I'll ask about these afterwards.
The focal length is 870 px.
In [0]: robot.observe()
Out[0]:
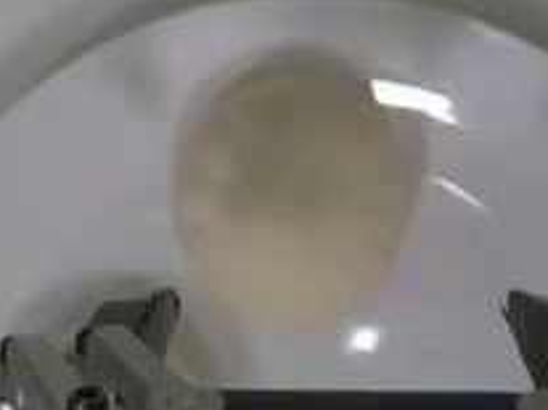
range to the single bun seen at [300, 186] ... 30.3 centimeters.
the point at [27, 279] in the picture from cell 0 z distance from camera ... 30.2 centimeters.
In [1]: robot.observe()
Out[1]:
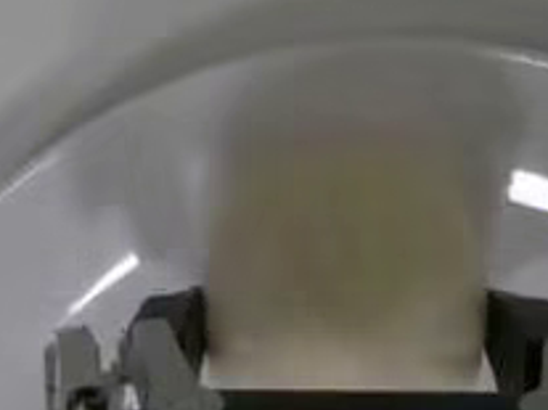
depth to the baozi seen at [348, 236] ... 23.5 centimeters.
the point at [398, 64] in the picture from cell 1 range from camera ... 22.0 centimeters.
